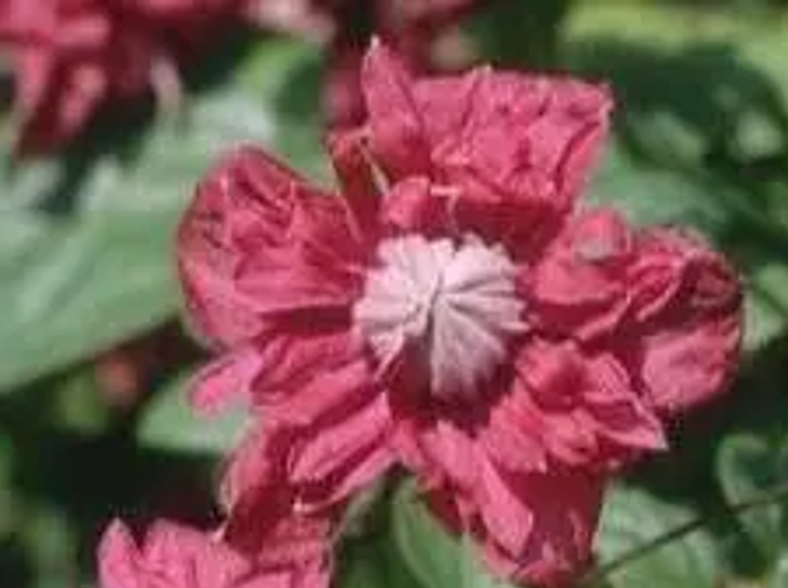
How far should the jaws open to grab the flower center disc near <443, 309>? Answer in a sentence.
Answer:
The span of the flower center disc near <443, 309> from edge to edge is 1.5 centimetres.
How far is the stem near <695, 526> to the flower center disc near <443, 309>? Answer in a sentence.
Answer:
The distance from the stem near <695, 526> to the flower center disc near <443, 309> is 5.4 centimetres.
